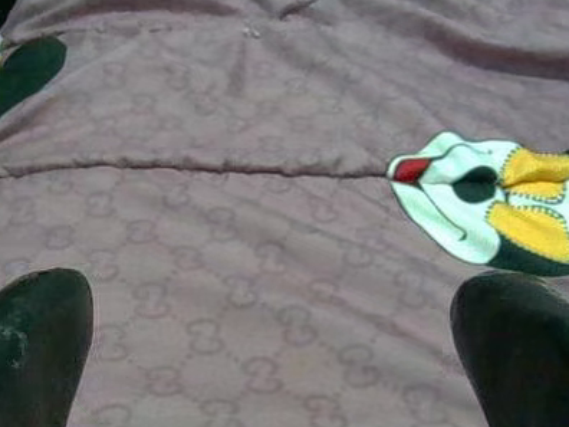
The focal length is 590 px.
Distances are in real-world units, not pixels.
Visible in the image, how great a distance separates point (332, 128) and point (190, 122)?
7.1 cm

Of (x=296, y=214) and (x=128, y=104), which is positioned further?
(x=128, y=104)

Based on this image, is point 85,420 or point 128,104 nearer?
point 85,420

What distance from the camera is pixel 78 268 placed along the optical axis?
0.215 m

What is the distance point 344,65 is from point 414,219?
0.401 feet

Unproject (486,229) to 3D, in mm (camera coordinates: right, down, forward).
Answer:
(86, 7, 258)

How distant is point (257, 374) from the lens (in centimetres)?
19.1

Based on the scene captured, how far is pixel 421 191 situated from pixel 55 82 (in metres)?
0.201

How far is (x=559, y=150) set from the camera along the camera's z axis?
1.007 feet

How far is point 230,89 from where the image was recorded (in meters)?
0.316

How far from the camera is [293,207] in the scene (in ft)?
0.834

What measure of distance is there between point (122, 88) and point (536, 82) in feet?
0.793

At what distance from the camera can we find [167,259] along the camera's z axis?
0.222 m

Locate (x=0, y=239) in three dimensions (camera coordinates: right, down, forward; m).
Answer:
(-0.115, 0.010, 0.229)

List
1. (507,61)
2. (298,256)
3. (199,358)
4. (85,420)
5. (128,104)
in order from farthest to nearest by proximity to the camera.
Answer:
1. (507,61)
2. (128,104)
3. (298,256)
4. (199,358)
5. (85,420)

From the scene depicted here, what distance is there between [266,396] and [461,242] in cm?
11.3

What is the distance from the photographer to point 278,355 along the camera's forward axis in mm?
197

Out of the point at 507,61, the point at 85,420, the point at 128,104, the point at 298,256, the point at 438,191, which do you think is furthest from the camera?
the point at 507,61

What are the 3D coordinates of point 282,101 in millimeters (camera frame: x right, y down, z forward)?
(-2, -58, 312)

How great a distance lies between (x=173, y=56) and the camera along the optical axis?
1.089ft

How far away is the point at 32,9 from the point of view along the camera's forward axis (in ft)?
1.284

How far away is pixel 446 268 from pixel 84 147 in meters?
0.171

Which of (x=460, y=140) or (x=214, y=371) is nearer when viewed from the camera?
(x=214, y=371)
